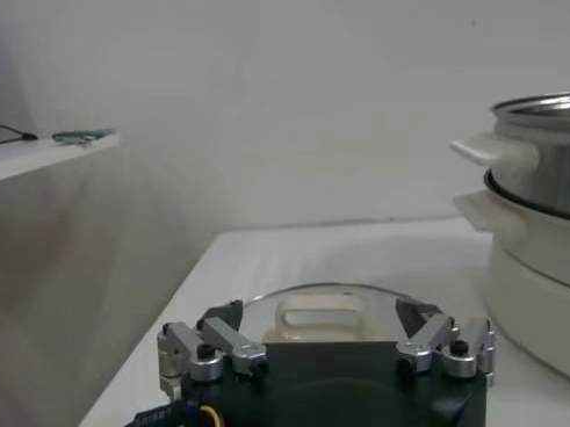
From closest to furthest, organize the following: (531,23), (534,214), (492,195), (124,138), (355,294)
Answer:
(534,214) → (492,195) → (355,294) → (531,23) → (124,138)

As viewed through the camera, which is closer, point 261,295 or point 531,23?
point 261,295

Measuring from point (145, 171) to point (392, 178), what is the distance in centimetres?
45.3

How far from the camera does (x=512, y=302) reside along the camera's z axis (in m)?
0.34

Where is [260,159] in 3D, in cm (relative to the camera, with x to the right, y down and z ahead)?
(-4.3, -9.6, 68.7)

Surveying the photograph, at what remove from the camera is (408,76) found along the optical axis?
2.006 feet

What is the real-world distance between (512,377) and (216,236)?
1.796 feet

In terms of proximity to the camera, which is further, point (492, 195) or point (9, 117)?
point (9, 117)

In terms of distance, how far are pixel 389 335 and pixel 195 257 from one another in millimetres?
473

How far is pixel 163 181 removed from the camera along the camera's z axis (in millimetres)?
722

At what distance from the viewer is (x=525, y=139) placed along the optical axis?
0.951ft

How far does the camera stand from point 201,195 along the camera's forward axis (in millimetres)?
723

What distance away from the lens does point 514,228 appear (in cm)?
31.2

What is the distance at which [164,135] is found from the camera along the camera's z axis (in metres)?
0.69

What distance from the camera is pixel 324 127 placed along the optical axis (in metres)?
0.66

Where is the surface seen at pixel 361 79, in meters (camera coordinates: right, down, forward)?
(0.126, -0.220, 0.622)

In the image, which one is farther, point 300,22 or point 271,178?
point 271,178

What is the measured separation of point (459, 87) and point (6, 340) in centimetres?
108.3

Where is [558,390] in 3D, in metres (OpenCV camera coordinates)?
(0.226, 0.146, 0.301)

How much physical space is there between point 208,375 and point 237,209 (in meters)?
0.58

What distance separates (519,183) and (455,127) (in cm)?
35.6

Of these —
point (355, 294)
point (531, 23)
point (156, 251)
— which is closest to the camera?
point (355, 294)

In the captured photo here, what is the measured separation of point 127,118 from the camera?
69.3cm
